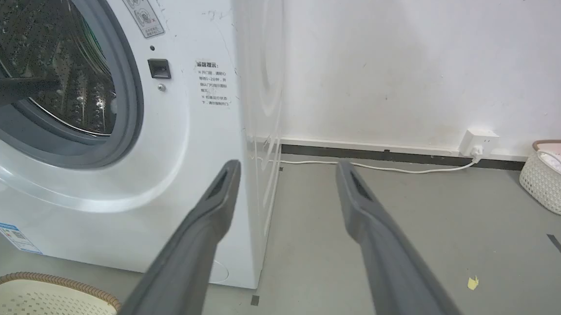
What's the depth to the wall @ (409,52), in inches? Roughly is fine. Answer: 27
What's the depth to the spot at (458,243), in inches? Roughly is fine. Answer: 25
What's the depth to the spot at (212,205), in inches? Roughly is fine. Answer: 3
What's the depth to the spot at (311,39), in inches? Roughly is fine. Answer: 28
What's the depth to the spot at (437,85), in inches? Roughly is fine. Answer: 29
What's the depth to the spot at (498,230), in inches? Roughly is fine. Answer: 26
